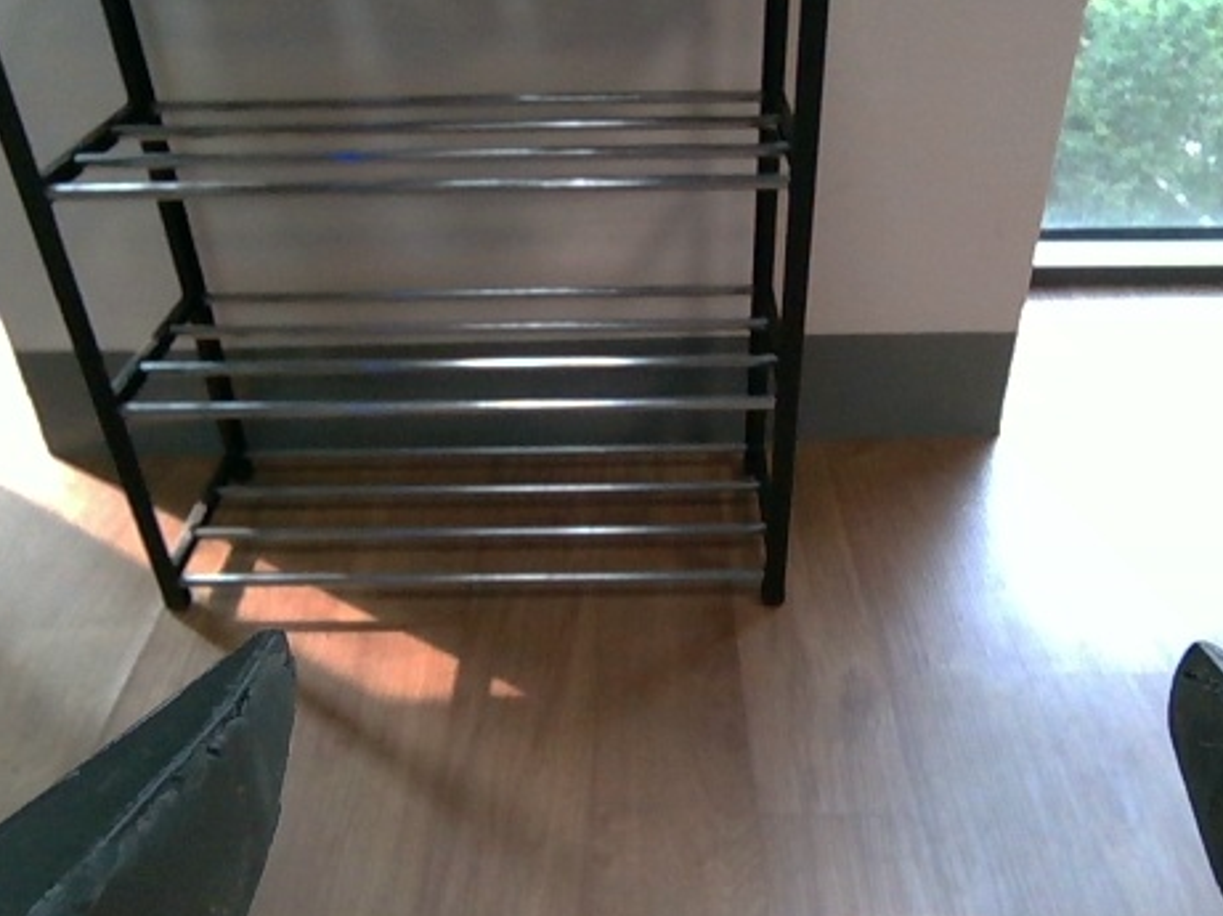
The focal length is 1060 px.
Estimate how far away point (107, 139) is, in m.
0.768
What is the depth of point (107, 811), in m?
0.072
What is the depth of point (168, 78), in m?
0.821
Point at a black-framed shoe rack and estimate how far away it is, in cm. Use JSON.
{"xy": [261, 346], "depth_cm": 96.8}
